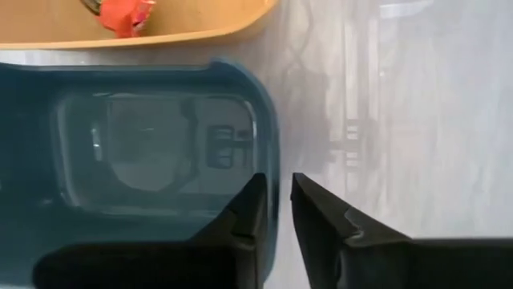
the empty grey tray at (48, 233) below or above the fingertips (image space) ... Below
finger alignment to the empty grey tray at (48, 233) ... Left: 0.129 metres, down: 0.044 metres
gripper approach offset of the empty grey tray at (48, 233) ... 0.025 metres
